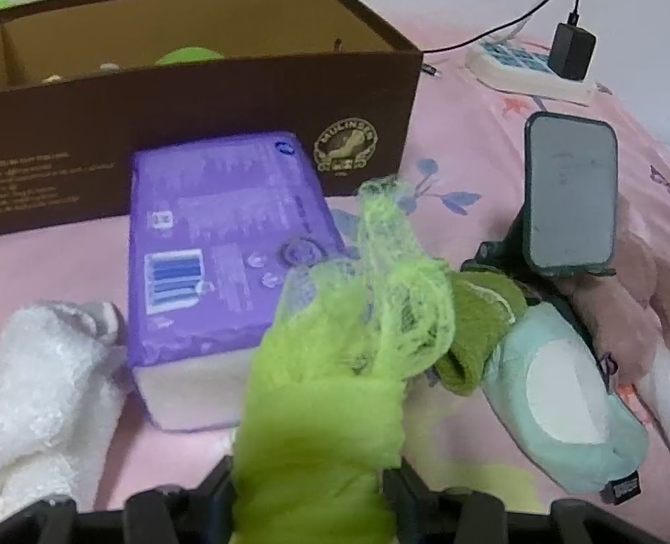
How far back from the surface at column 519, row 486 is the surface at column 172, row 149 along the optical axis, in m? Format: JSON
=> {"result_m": 0.059}
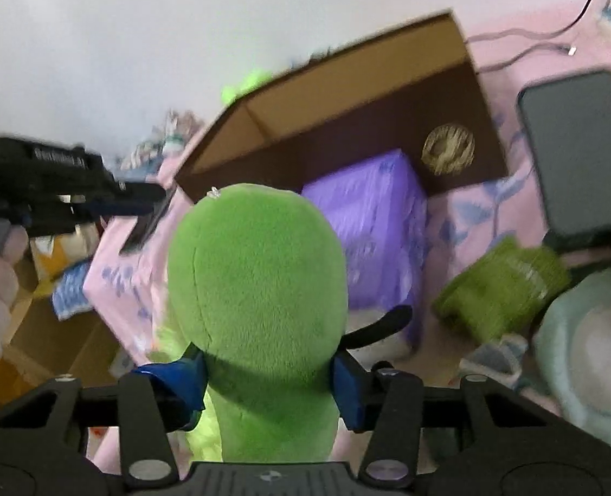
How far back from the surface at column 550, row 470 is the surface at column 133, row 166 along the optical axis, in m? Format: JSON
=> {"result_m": 0.899}
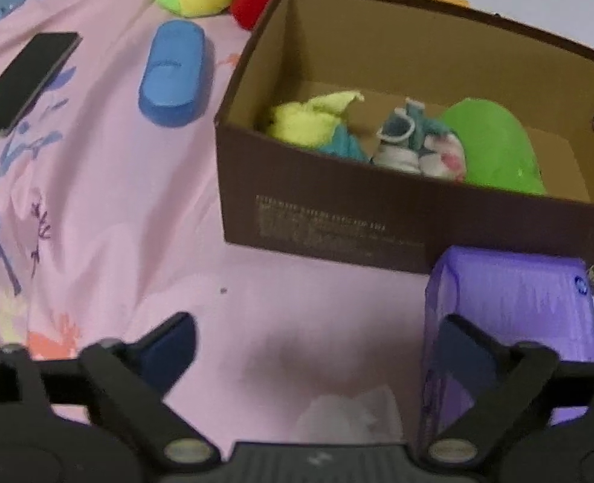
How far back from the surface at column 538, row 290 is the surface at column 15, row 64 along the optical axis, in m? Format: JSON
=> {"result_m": 0.196}
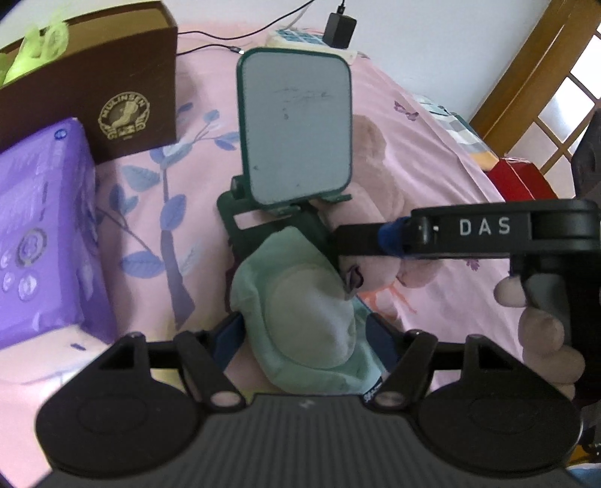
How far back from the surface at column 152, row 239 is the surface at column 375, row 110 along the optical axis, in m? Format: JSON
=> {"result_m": 0.202}
